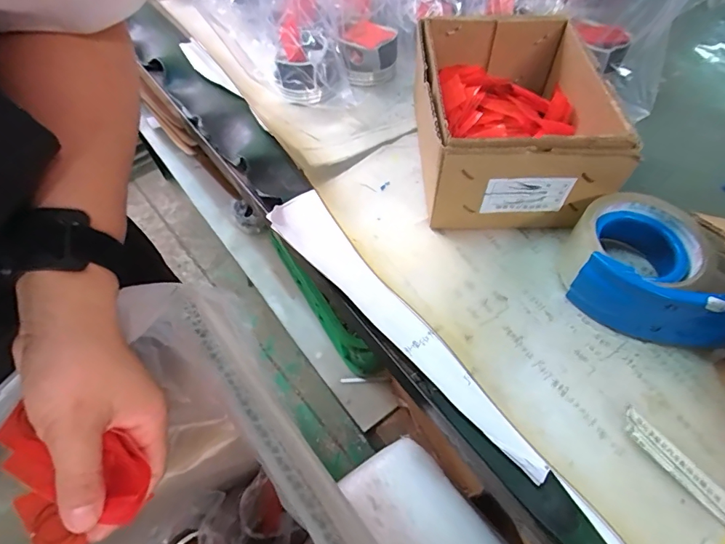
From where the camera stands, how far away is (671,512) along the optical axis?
25.4 centimetres

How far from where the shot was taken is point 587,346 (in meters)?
0.32

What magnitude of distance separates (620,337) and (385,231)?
20.7cm

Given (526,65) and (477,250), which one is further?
(526,65)

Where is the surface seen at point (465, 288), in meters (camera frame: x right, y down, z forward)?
(0.084, 0.013, 0.346)

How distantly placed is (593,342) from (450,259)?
12.7 cm

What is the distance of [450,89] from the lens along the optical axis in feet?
1.32

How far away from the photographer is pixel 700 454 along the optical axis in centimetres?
27.4

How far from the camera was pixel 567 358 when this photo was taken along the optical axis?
313 mm

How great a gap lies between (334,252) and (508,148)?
158mm

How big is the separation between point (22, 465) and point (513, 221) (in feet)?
1.22

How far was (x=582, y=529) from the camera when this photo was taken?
25.1 centimetres

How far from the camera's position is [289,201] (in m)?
0.40

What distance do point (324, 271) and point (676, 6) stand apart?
1.467 ft

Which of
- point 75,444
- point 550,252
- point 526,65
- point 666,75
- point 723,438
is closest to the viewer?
point 75,444

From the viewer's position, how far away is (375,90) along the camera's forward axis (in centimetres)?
50.1

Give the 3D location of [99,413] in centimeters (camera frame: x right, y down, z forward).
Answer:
(-14.3, 7.7, 23.7)

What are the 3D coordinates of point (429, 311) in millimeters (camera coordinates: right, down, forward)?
(52, 30, 329)

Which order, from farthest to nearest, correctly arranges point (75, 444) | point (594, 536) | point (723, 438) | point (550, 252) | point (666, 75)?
point (666, 75) > point (550, 252) > point (723, 438) > point (594, 536) > point (75, 444)

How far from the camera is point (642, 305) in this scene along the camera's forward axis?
29.8 cm

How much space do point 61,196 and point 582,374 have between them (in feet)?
1.19

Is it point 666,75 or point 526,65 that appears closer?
point 526,65

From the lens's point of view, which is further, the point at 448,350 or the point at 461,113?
the point at 461,113
